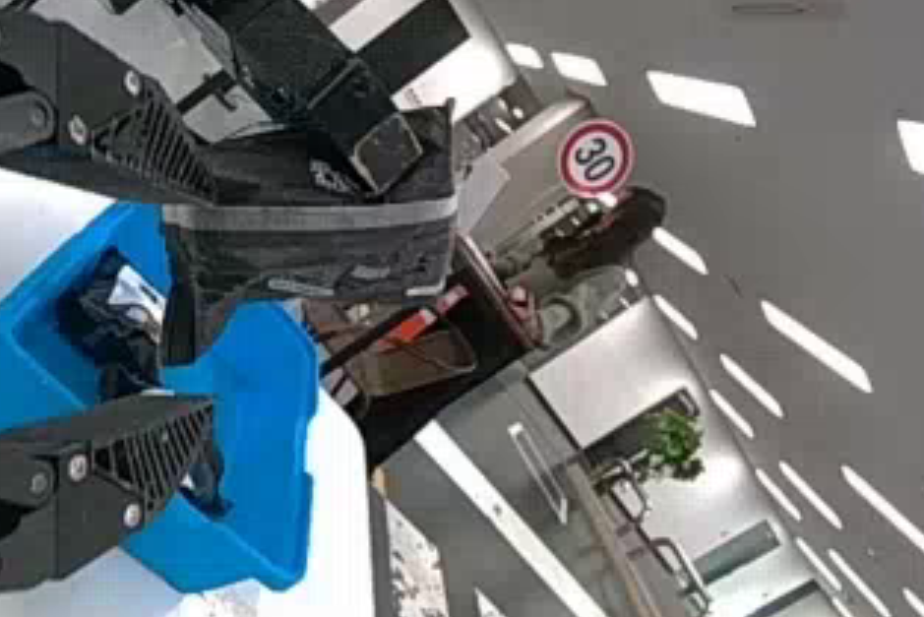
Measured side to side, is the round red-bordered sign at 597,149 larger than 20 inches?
No
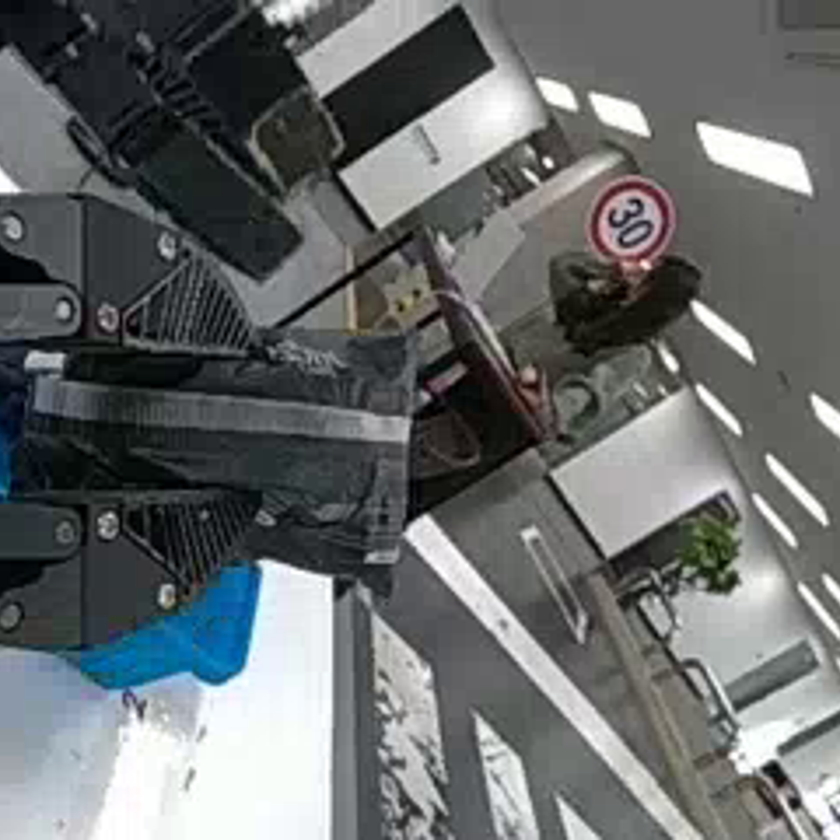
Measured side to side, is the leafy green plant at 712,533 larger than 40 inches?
No
